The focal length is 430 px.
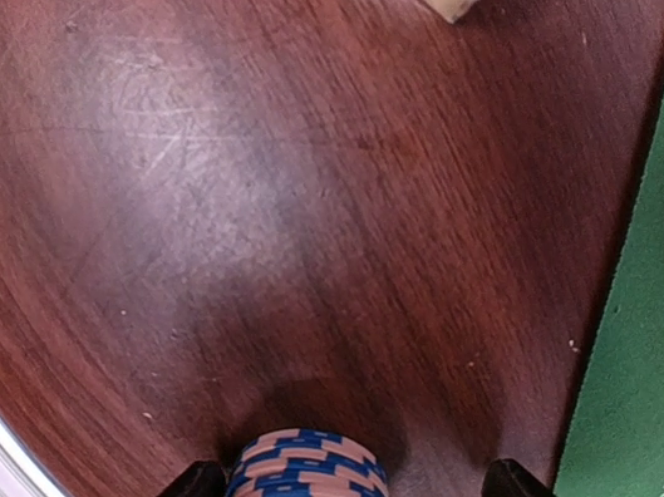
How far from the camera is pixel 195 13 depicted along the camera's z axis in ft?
0.226

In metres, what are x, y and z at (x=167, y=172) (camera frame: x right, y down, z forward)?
(-0.032, -0.015, 0.078)

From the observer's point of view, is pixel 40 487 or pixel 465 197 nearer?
pixel 465 197

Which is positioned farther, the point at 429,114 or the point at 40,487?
the point at 40,487

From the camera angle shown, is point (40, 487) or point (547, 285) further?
point (40, 487)

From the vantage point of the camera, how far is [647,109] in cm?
6.7

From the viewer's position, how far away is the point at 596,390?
3.27 inches

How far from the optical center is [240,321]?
8.5cm

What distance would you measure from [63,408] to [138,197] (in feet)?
0.224

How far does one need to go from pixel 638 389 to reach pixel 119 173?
0.422 feet

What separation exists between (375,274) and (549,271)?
3.5 cm

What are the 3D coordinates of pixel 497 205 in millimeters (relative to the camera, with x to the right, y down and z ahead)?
(31, -8, 75)

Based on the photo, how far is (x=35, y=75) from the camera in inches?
2.88

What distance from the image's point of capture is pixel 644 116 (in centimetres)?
6.7

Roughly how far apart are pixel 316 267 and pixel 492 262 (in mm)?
34

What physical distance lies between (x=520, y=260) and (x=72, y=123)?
96 millimetres

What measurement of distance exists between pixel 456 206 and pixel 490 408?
0.048 m

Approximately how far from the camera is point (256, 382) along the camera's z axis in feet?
0.293

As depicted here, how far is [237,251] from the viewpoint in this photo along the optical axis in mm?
81

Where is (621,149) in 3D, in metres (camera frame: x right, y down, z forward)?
(0.058, -0.020, 0.070)

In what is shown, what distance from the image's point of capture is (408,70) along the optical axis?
70 mm
